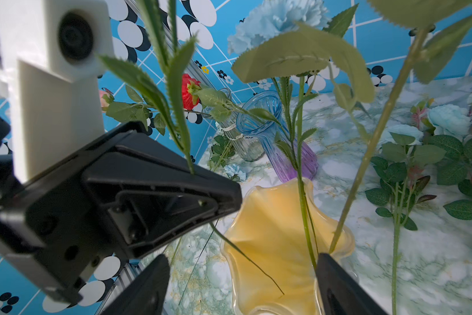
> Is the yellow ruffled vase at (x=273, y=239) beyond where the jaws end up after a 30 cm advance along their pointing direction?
Nope
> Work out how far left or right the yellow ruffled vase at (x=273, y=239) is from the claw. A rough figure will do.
Right by 5 cm
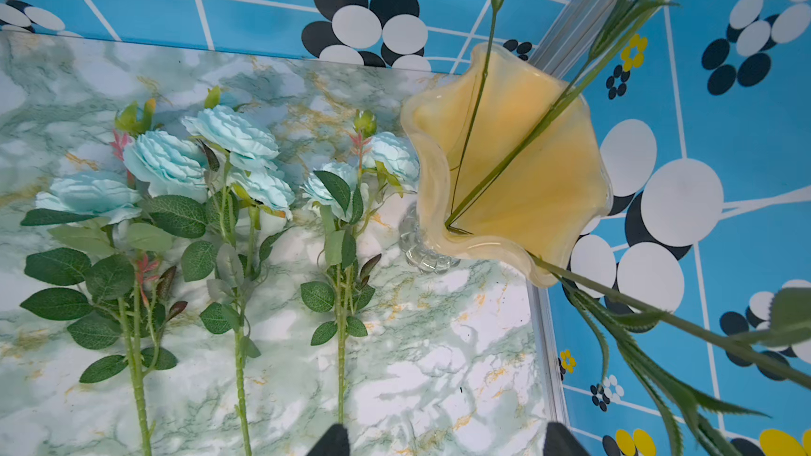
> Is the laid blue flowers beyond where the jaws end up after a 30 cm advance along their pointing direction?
Nope
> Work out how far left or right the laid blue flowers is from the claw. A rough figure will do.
Left by 25 cm
